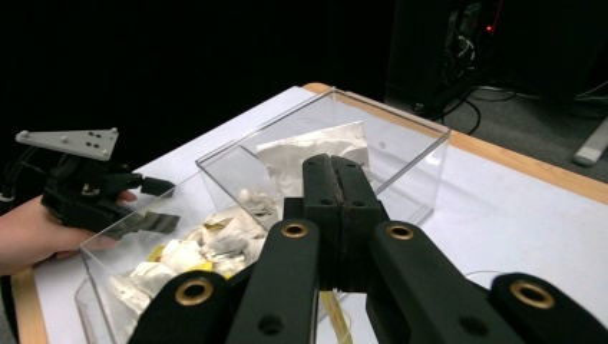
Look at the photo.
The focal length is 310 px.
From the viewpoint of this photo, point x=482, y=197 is 0.36 m away.
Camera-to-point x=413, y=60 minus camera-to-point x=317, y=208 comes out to 1.43 m.
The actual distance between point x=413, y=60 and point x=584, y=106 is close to 0.91 m.
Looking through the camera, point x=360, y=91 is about 1.65 m away.
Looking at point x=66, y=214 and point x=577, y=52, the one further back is point x=577, y=52.
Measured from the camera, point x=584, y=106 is 1.57 m away.
